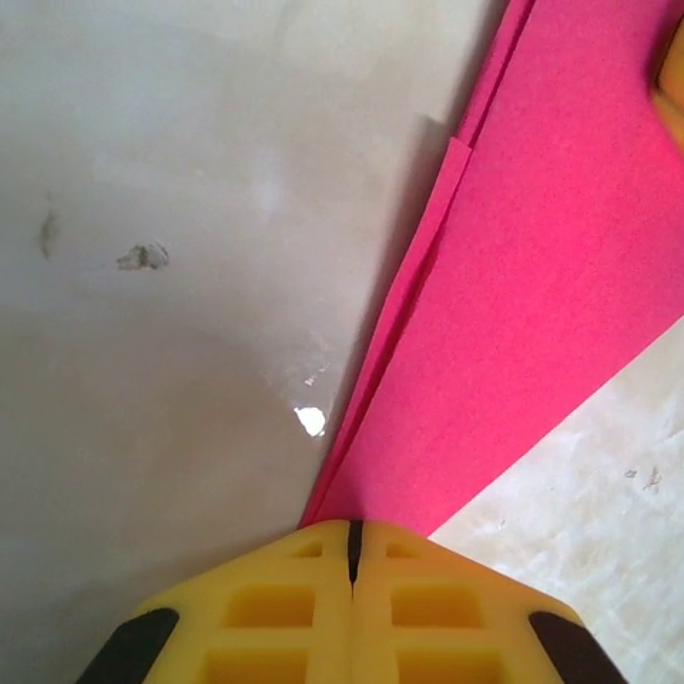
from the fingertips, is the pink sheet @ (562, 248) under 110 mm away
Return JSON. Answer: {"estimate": true}
